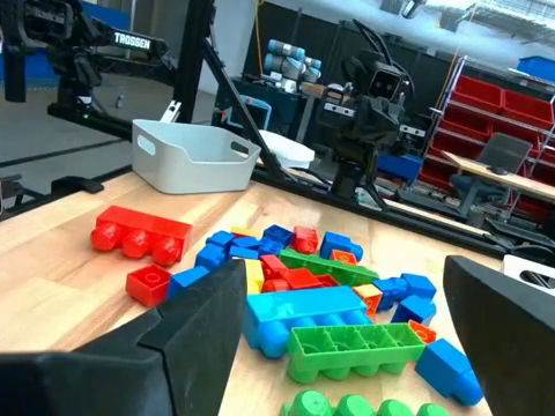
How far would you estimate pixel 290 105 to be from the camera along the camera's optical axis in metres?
3.044

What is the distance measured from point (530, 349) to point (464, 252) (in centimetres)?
74.2

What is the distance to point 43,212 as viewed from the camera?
460 mm

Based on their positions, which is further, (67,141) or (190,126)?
(67,141)

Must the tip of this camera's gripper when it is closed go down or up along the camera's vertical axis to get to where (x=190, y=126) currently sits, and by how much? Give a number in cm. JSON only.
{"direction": "up", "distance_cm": 17.4}

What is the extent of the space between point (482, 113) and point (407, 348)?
4.765 metres

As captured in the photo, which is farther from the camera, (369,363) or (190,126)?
(190,126)

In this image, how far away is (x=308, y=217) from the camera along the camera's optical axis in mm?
677

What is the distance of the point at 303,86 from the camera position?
3.055 meters

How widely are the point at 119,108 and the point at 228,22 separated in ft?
7.388

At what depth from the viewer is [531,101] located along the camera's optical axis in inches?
164.17

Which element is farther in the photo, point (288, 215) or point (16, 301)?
point (288, 215)

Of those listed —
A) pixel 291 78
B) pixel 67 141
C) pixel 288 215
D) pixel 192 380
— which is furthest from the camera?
pixel 67 141

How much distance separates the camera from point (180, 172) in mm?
595

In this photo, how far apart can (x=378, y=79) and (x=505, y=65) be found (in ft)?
17.032

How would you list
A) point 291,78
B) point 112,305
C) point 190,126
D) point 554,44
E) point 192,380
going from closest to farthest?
point 192,380
point 112,305
point 190,126
point 291,78
point 554,44

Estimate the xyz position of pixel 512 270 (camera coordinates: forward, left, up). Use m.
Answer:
(0.499, -0.332, -0.089)

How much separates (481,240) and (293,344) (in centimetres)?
63.4

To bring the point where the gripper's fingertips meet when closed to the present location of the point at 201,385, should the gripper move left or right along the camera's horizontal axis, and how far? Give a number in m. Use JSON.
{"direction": "left", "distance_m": 0.034}

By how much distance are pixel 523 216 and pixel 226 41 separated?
454.7 cm

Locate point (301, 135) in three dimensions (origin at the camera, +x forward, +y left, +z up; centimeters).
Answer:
(312.8, -20.4, 60.4)

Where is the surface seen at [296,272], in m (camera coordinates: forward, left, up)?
(0.418, -0.022, -0.072)

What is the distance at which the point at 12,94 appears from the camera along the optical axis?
76.8cm

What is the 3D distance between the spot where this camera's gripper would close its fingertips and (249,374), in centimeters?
23.5

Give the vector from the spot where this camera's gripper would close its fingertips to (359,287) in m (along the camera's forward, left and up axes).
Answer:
(0.310, -0.074, -0.071)

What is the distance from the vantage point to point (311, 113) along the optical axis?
3.090 meters

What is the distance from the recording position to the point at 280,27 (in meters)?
4.880
